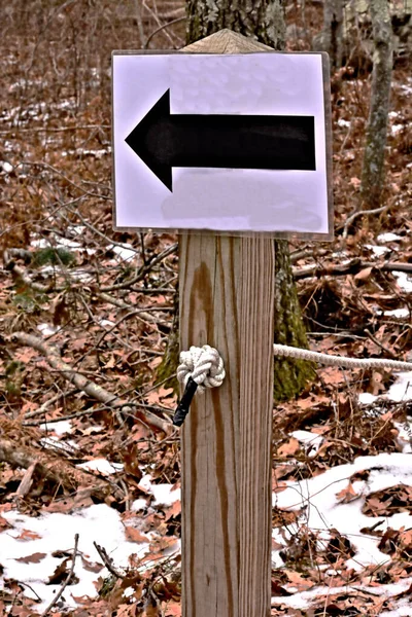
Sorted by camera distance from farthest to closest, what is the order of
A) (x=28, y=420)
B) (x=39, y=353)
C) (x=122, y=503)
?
(x=39, y=353) → (x=28, y=420) → (x=122, y=503)

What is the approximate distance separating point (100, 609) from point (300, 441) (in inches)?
55.9

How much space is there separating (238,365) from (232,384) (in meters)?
0.05

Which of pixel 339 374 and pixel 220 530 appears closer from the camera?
pixel 220 530

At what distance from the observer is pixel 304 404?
406cm

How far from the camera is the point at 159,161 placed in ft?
5.39

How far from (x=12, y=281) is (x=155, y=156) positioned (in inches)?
187

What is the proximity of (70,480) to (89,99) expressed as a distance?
8003 mm

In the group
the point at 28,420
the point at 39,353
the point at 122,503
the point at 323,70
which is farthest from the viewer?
the point at 39,353

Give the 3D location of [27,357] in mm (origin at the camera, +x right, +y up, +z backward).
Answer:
(-1122, -307, -4898)

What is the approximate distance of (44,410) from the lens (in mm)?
4242

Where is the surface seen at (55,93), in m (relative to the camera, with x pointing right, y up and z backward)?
(-2.08, 2.97, -10.75)

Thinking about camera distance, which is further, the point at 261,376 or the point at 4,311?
the point at 4,311

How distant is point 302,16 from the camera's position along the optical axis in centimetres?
1162

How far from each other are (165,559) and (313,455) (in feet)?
3.36

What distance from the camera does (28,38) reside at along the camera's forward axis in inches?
481

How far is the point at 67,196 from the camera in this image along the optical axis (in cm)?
786

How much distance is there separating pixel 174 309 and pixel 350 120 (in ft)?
18.7

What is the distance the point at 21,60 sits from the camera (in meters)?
11.2

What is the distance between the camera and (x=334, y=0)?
38.7ft

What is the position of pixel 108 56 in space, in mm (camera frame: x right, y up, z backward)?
(-1401, 3640, -11234)

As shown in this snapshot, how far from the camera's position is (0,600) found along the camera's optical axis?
2.74m

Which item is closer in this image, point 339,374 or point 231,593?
point 231,593
